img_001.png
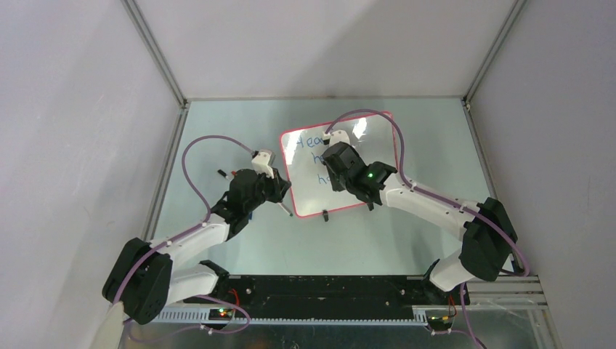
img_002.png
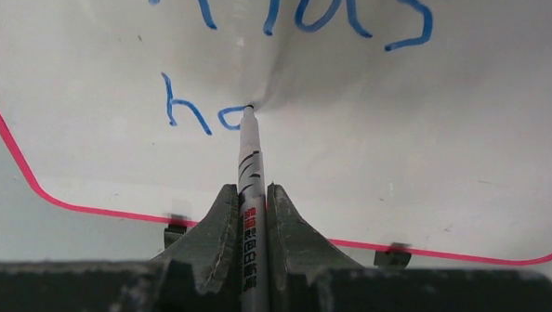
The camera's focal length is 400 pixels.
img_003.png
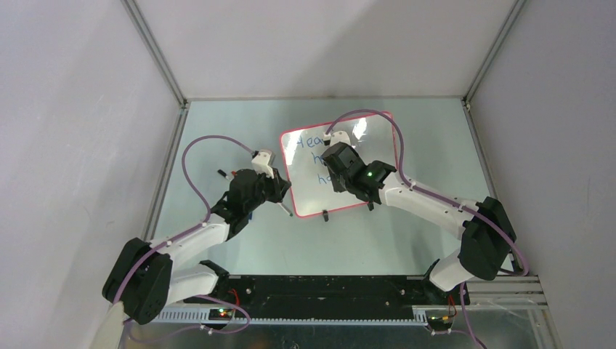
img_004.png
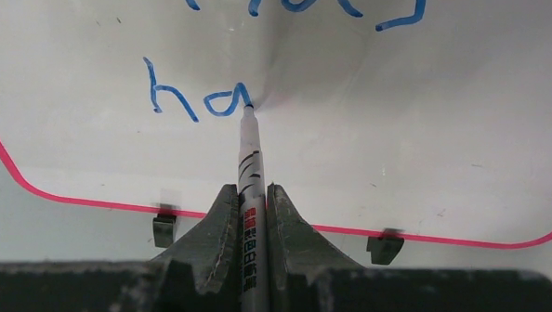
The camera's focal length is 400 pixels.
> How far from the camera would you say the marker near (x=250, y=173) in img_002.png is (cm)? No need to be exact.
14
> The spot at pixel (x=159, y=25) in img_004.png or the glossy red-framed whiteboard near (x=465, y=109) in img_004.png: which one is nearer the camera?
spot at pixel (x=159, y=25) in img_004.png
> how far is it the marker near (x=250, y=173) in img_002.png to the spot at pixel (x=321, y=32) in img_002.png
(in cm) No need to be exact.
6
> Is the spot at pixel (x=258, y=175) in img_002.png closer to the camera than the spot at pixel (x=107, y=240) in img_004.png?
yes
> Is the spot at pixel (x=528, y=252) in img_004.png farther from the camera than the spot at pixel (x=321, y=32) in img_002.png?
yes
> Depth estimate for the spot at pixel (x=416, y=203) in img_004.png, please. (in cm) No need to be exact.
25
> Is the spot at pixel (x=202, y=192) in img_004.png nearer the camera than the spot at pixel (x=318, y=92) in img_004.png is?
no
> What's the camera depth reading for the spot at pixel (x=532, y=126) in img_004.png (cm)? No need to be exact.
19
